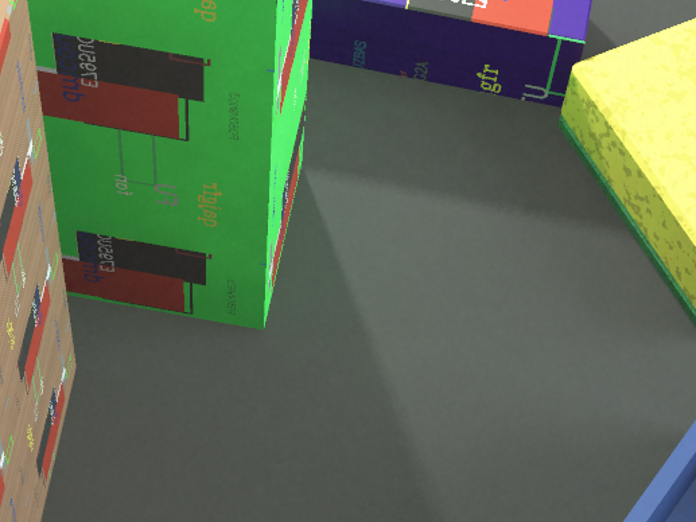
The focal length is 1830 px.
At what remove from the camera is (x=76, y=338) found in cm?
58.3

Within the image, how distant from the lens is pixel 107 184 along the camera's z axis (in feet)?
1.75

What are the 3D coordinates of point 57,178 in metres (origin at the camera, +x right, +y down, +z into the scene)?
(-0.085, -0.024, 0.535)

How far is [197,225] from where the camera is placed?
0.54m

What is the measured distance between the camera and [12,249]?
1.478ft

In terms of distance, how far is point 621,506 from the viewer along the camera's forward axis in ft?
1.85

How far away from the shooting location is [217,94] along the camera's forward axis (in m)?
0.49

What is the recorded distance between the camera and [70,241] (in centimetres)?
56.3

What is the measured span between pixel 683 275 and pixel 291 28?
168mm

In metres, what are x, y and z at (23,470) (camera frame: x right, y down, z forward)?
(-0.090, 0.058, 0.507)

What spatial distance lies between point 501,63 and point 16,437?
0.754 feet

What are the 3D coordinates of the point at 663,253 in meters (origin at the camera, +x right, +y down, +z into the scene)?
(0.103, -0.002, 0.600)

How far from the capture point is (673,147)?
0.60m

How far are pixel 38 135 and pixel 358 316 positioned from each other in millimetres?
161

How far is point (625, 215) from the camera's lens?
0.62 m
